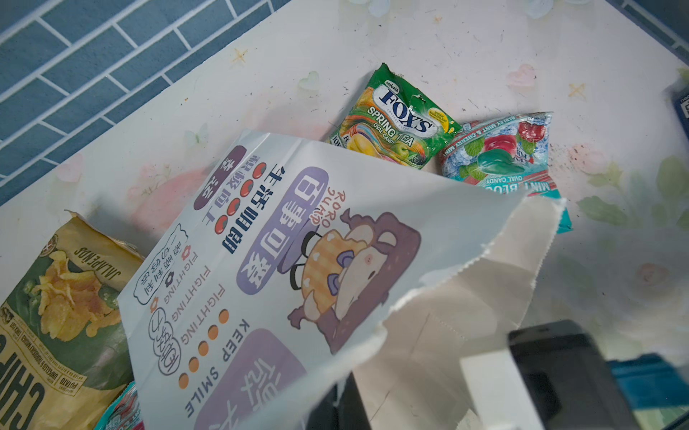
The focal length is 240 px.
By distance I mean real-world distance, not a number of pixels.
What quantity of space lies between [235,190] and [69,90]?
419mm

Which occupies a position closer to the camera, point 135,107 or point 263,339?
point 263,339

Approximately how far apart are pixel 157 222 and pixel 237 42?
29.9cm

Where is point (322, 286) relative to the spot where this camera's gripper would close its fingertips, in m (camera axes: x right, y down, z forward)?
(-0.006, -0.028, 0.016)

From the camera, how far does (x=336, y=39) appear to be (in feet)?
1.23

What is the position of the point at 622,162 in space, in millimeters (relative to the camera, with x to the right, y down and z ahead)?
(349, -82, 296)

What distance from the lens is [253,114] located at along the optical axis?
1.211 feet

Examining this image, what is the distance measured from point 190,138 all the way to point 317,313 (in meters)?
0.39

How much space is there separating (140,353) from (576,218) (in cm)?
44.4

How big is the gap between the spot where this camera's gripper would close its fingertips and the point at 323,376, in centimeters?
0.6

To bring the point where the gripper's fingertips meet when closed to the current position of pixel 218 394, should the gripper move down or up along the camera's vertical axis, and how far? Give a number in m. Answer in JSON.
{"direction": "down", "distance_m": 0.020}

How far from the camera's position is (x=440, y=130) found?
291 millimetres

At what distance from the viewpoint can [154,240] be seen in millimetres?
350

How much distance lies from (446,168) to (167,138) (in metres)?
0.41

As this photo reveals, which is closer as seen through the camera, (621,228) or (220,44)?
(621,228)

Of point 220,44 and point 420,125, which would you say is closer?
point 420,125

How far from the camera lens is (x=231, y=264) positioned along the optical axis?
0.14 m

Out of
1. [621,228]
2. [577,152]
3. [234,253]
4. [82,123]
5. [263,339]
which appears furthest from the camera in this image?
[82,123]

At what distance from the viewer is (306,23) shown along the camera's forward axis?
15.23 inches

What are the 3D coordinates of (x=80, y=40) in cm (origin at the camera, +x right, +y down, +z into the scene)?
(-35.1, -25.0, 33.5)

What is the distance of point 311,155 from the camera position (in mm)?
151

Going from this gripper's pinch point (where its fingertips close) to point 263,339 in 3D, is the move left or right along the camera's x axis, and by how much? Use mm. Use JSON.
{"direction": "left", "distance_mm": 33}

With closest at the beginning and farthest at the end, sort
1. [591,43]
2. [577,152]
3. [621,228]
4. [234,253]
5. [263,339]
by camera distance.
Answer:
[263,339] < [234,253] < [621,228] < [577,152] < [591,43]

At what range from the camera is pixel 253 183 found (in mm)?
166

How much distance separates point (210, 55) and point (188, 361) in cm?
49.1

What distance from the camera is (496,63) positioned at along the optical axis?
1.109 ft

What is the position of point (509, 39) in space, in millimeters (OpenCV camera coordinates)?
(244, -256, 342)
